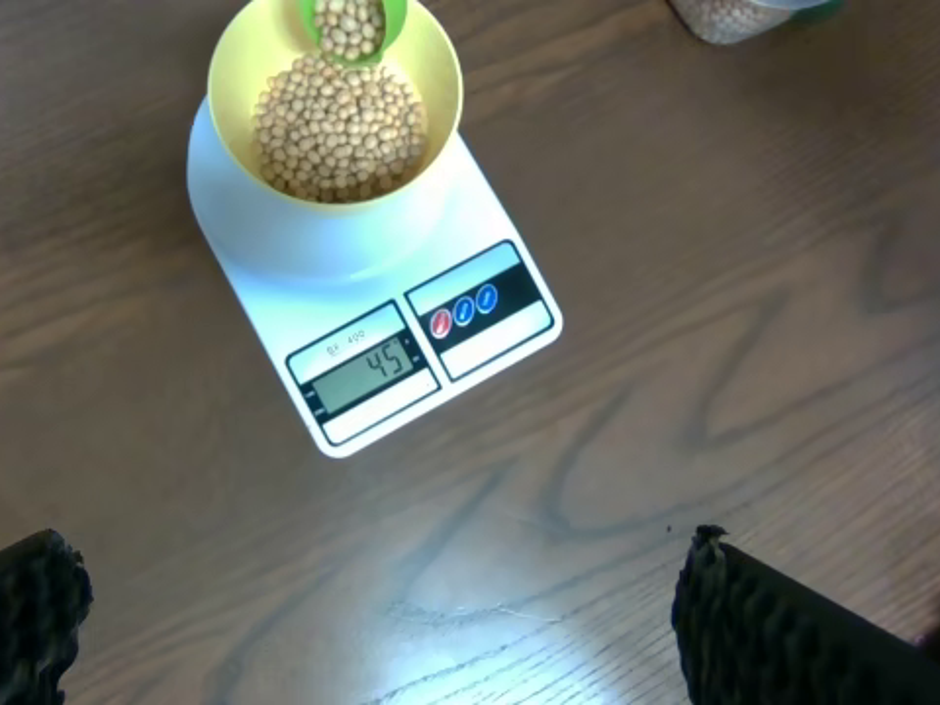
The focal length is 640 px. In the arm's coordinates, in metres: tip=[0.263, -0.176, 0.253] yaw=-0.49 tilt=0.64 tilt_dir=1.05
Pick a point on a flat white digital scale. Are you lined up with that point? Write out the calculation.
Flat white digital scale: pixel (490, 363)
Where the gripper would land if it went straight down: (370, 500)
Offset right in the image: about 0.063 m
Offset up in the image: about 0.075 m
Image right, in the arm's axes = (cos(yaw), sin(yaw)) = (cos(-0.49), sin(-0.49)) = (0.882, -0.471)
Image up, in the arm's axes = (-sin(yaw), cos(yaw)) = (0.471, 0.882)
Move = offset right * image right + offset up * image up = 0.063 * (0.882, -0.471) + 0.075 * (0.471, 0.882) = (0.091, 0.036) m
Target = tip + move = (0.263, -0.176) + (0.091, 0.036) = (0.354, -0.140) m
Distance to move = sqrt(0.091^2 + 0.036^2) = 0.098 m
Lined up (within 0.02 m)? 0.098 >= 0.02, so no
